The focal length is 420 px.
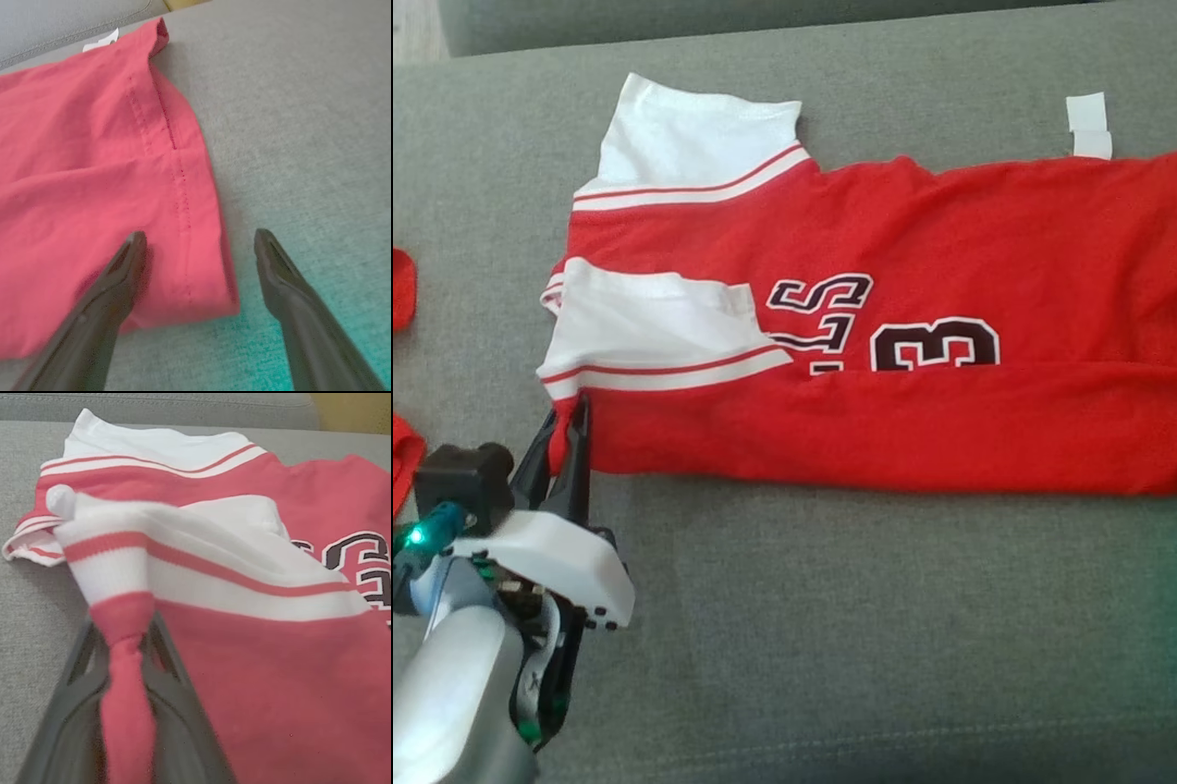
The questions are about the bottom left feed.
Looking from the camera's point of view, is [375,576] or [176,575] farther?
[375,576]

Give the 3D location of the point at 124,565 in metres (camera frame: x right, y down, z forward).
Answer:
(-0.015, -0.005, 0.090)

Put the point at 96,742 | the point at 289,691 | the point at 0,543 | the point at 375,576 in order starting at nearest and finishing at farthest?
the point at 96,742 < the point at 289,691 < the point at 0,543 < the point at 375,576

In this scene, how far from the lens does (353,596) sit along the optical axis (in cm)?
16.1

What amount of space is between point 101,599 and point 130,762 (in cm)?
3.3

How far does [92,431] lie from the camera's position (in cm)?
31.7

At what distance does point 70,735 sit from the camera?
0.218ft

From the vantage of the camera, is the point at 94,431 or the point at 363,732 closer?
the point at 363,732

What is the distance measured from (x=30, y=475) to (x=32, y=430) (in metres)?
0.089

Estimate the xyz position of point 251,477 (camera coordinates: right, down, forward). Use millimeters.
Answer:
(36, -73, 284)

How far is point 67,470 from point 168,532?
0.505 feet

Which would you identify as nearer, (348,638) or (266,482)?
(348,638)

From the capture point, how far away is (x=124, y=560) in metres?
0.091

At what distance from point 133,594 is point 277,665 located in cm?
6.5

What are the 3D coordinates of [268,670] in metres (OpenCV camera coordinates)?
(0.022, 0.025, 0.135)

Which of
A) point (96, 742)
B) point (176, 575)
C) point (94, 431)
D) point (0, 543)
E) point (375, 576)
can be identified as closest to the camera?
point (96, 742)

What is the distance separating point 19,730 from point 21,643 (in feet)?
0.122

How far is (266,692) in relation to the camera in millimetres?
134

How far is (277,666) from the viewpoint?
0.136m

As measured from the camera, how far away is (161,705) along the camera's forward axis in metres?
0.075

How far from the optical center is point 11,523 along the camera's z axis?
213mm

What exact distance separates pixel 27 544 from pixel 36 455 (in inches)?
4.50

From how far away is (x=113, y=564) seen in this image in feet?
0.294
